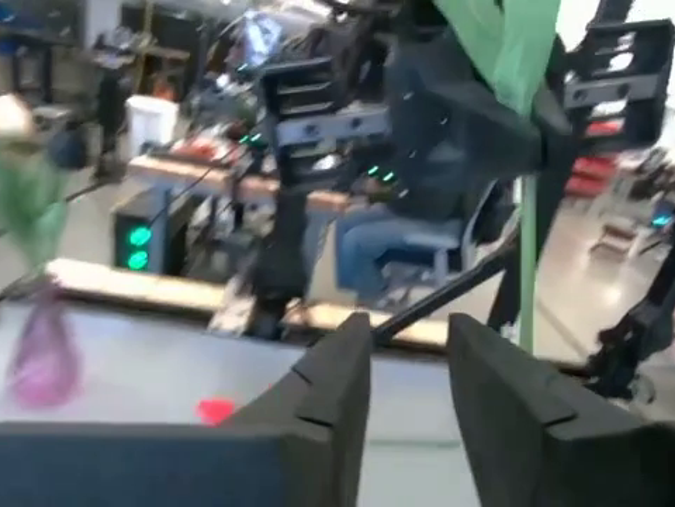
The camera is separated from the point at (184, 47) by 4759 millimetres.
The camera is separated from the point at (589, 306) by 3425 millimetres.
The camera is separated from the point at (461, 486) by 516 millimetres.
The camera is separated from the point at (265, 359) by 667 millimetres.
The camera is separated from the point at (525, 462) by 64 millimetres.
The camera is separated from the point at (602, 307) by 3466 millimetres.
